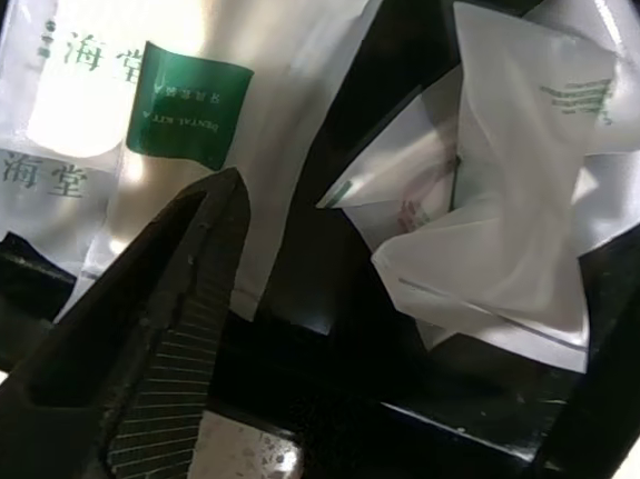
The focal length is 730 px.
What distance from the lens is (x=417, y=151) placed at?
18.9 cm

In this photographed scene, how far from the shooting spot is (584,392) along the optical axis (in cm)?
21.5

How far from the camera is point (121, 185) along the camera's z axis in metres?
0.199

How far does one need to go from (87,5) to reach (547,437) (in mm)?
180

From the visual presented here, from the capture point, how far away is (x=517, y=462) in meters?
0.225

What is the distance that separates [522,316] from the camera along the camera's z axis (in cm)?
18.1

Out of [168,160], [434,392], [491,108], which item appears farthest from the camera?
[434,392]

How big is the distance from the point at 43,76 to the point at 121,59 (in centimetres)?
1.9

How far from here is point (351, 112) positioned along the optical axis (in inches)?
7.64

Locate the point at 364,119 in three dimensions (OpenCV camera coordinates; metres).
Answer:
(0.012, -0.032, 0.195)

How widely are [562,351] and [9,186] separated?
151 mm

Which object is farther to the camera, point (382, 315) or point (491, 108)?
point (382, 315)

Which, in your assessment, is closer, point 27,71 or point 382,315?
point 27,71

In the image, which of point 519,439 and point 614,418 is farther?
point 519,439

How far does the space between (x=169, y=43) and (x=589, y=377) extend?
15.3 cm

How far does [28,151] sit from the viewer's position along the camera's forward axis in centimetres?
19.8

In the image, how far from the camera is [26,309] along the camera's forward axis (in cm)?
21.8

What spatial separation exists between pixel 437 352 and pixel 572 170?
0.073 metres

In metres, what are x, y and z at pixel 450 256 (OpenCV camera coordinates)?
(0.033, 0.004, 0.179)

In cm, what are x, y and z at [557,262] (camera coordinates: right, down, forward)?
(6.1, 0.6, 17.9)

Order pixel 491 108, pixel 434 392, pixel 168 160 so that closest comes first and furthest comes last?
pixel 491 108
pixel 168 160
pixel 434 392

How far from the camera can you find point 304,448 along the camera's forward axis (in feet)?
0.668

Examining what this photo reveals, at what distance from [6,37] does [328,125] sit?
0.260 ft
